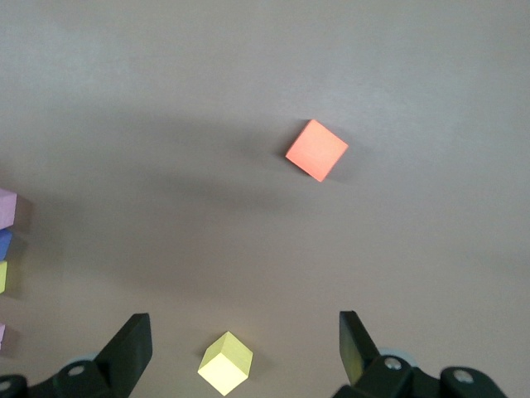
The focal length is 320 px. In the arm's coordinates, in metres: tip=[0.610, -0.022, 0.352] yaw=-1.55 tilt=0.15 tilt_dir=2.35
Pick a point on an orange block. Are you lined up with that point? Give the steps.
Orange block: pixel (317, 148)
Going straight down, the gripper lands at: (282, 189)
Gap right in the picture ≈ 0.049 m
Gap up in the picture ≈ 0.067 m
Picture right, in the arm's axes = (cos(yaw), sin(yaw)) = (cos(-1.55), sin(-1.55)) = (0.021, -1.000)
Picture up, in the arm's axes = (-sin(yaw), cos(yaw)) = (1.000, 0.021)
Move = gap right × picture right + gap up × picture up = 0.049 × (0.021, -1.000) + 0.067 × (1.000, 0.021) = (0.068, -0.048) m
Target = tip + move = (0.610, -0.022) + (0.068, -0.048) = (0.678, -0.070) m
Distance to move = √(0.068² + (-0.048)²) = 0.083 m
Lined up (within 0.02 m)? 0.083 ≥ 0.02, so no
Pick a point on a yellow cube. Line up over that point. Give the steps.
Yellow cube: pixel (227, 360)
Going straight down, the gripper lands at: (282, 189)
Gap right in the picture ≈ -0.087 m
Gap up in the picture ≈ -0.273 m
Picture right, in the arm's axes = (cos(yaw), sin(yaw)) = (cos(-1.55), sin(-1.55)) = (0.021, -1.000)
Picture up, in the arm's axes = (-sin(yaw), cos(yaw)) = (1.000, 0.021)
Move = gap right × picture right + gap up × picture up = -0.087 × (0.021, -1.000) + (-0.273) × (1.000, 0.021) = (-0.275, 0.081) m
Target = tip + move = (0.610, -0.022) + (-0.275, 0.081) = (0.335, 0.059) m
Distance to move = √((-0.275)² + 0.081²) = 0.287 m
Lined up already (within 0.02 m)? 0.287 ≥ 0.02, so no
